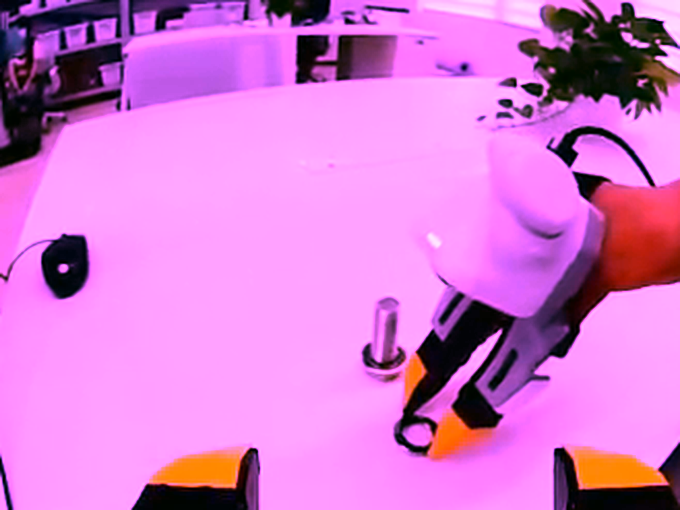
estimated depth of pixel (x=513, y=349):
8.8 inches.
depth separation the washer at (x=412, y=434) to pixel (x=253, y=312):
4.2 inches.
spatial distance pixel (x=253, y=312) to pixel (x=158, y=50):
37.8 inches.
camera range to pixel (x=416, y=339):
14.6 inches.
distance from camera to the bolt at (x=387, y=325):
12.2 inches.
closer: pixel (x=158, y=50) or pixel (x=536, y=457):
Pixel (x=536, y=457).
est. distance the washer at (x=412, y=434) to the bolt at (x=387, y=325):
3.2 inches.
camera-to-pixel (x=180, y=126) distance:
34.7 inches.
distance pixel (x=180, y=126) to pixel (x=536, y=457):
35.0 inches.
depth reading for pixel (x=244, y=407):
12.2 inches.
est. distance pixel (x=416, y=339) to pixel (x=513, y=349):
6.0 inches.
